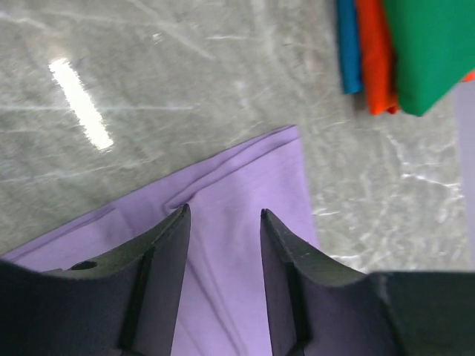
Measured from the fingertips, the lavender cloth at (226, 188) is 0.077 m away.
